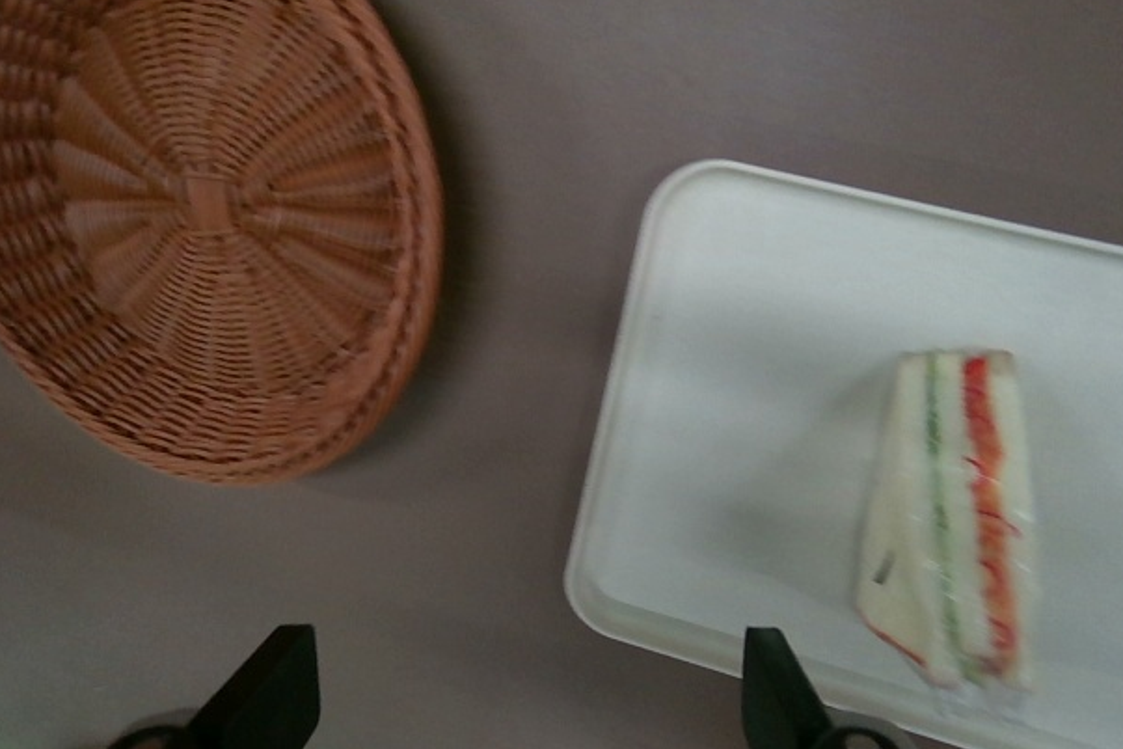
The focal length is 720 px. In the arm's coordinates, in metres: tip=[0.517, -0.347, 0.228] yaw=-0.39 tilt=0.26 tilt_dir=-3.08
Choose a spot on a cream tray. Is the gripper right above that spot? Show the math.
Cream tray: at (771, 358)
Going straight down, the gripper lands at: (664, 385)
Offset right in the picture ≈ 0.053 m
Offset up in the picture ≈ 0.016 m
Picture right, in the arm's axes = (cos(yaw), sin(yaw)) = (cos(-0.39), sin(-0.39)) = (0.925, -0.380)
Picture up, in the arm's axes = (-sin(yaw), cos(yaw)) = (0.380, 0.925)
Move = offset right × picture right + offset up × picture up = 0.053 × (0.925, -0.380) + 0.016 × (0.380, 0.925) = (0.055, -0.005) m
New position = tip + move = (0.517, -0.347) + (0.055, -0.005) = (0.572, -0.352) m
Length of the move = √(0.055² + (-0.005)²) = 0.055 m
Lined up (within 0.02 m)? 0.055 ≥ 0.02, so no
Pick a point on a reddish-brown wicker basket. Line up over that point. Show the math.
Reddish-brown wicker basket: at (194, 207)
Going straight down, the gripper lands at: (664, 385)
Offset right in the picture ≈ -0.259 m
Offset up in the picture ≈ 0.093 m
Picture right, in the arm's axes = (cos(yaw), sin(yaw)) = (cos(-0.39), sin(-0.39)) = (0.925, -0.380)
Picture up, in the arm's axes = (-sin(yaw), cos(yaw)) = (0.380, 0.925)
Move = offset right × picture right + offset up × picture up = -0.259 × (0.925, -0.380) + 0.093 × (0.380, 0.925) = (-0.204, 0.184) m
New position = tip + move = (0.517, -0.347) + (-0.204, 0.184) = (0.313, -0.163) m
Length of the move = √((-0.204)² + 0.184²) = 0.275 m
Already lined up (within 0.02 m)? 0.275 ≥ 0.02, so no
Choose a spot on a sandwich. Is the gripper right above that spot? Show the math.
Sandwich: at (958, 515)
Going straight down, the gripper lands at: (664, 385)
Offset right in the picture ≈ 0.135 m
Offset up in the picture ≈ -0.042 m
Picture right, in the arm's axes = (cos(yaw), sin(yaw)) = (cos(-0.39), sin(-0.39)) = (0.925, -0.380)
Picture up, in the arm's axes = (-sin(yaw), cos(yaw)) = (0.380, 0.925)
Move = offset right × picture right + offset up × picture up = 0.135 × (0.925, -0.380) + (-0.042) × (0.380, 0.925) = (0.109, -0.090) m
New position = tip + move = (0.517, -0.347) + (0.109, -0.090) = (0.626, -0.437) m
Length of the move = √(0.109² + (-0.090)²) = 0.141 m
Lined up (within 0.02 m)? 0.141 ≥ 0.02, so no
